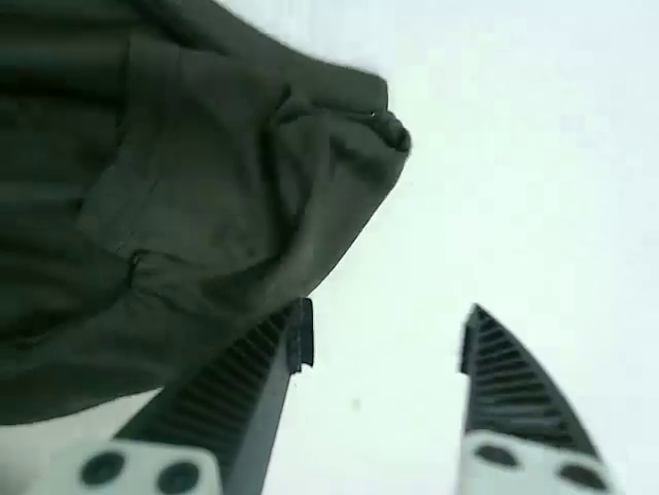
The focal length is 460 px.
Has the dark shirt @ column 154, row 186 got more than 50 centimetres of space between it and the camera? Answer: No
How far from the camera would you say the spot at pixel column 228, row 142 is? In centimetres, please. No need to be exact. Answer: 19 centimetres or so.
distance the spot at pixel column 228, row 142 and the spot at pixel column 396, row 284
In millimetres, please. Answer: Roughly 99 millimetres.
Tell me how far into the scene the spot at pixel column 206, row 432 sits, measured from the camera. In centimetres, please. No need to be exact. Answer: The camera is 8 centimetres from the spot at pixel column 206, row 432.
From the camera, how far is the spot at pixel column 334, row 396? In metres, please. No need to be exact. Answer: I'd say 0.24 metres.
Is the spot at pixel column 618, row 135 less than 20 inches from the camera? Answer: Yes
